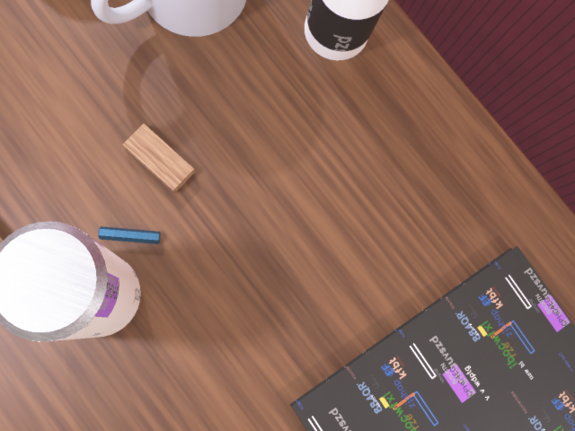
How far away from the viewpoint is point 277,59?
44.9 cm

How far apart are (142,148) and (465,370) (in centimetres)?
25.2

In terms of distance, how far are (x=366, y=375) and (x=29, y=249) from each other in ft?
0.737

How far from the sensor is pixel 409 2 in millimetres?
1120

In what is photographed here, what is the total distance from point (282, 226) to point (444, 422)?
160mm

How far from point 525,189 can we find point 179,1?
26.4 centimetres

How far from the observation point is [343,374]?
0.407 metres

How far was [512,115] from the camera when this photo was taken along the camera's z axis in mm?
1084

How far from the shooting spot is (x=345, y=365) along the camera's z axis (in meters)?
0.418

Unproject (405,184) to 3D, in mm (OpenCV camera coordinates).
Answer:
(80, -21, 443)

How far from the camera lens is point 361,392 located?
1.332 feet

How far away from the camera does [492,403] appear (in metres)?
0.414

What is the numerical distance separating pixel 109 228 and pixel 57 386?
0.338 ft

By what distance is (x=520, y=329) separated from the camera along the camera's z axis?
424mm

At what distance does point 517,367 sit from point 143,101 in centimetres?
30.1

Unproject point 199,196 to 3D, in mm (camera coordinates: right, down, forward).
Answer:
(-58, -13, 427)

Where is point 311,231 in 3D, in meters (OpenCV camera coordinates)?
(0.016, 0.010, 0.431)

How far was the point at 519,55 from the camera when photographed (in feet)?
3.186
